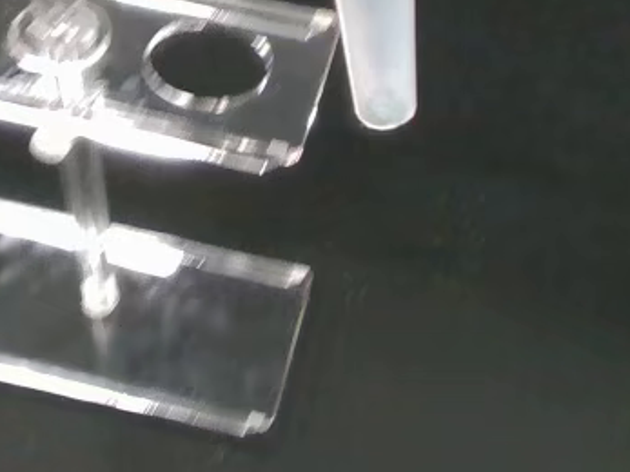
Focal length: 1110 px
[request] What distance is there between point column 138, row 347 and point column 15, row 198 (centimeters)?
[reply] 11.8cm
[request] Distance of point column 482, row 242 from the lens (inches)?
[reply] 23.6in
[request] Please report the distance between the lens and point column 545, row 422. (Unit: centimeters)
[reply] 53.5cm
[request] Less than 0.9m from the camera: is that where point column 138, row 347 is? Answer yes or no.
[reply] yes
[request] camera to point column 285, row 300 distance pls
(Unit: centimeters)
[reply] 56.4cm
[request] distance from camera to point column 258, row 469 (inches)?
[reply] 19.9in
